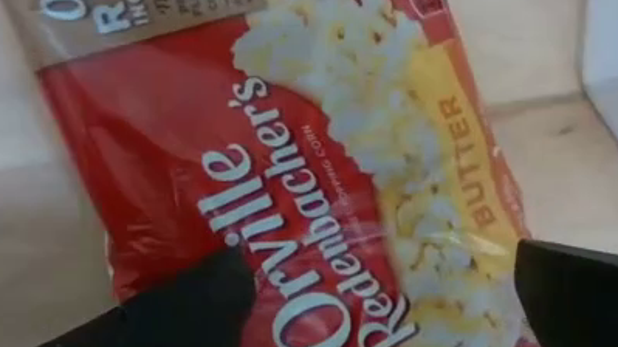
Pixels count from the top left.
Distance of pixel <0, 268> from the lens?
87mm.

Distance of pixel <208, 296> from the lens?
88mm.

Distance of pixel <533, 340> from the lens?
118mm.

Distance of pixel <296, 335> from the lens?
101mm.

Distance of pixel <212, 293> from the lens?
89mm.

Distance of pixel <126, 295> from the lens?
92mm.

